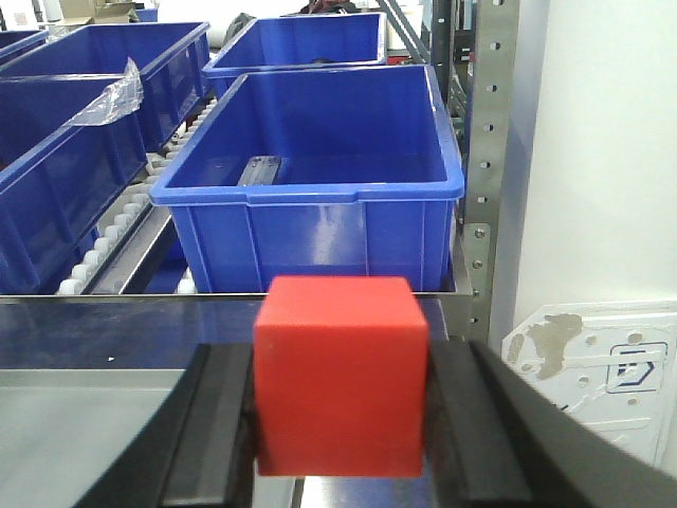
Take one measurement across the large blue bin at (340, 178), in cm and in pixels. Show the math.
Real size ~ 34.4 cm
Edge pixels: (158, 180), (462, 177)
Size in pixels = sqrt((462 - 158)**2 + (180 - 177)**2) = 304 px
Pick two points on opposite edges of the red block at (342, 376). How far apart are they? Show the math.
Real size ~ 3.2 cm
Edge pixels: (254, 375), (425, 377)
Size in pixels = sqrt((425 - 254)**2 + (377 - 375)**2) = 171 px
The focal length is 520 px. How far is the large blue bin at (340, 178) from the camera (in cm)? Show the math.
Distance = focal length * real size / size in pixels = 520 * 34.4 / 304 = 58.8 cm
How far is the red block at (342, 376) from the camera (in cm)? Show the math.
Distance = focal length * real size / size in pixels = 520 * 3.2 / 171 = 9.7 cm
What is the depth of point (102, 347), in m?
0.57
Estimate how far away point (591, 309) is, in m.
0.87
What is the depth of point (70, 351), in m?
0.57
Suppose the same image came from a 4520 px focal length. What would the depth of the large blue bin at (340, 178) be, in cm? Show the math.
Distance = focal length * real size / size in pixels = 4520 * 34.4 / 304 = 511.5 cm
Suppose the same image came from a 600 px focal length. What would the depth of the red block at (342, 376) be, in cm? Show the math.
Distance = focal length * real size / size in pixels = 600 * 3.2 / 171 = 11.2 cm
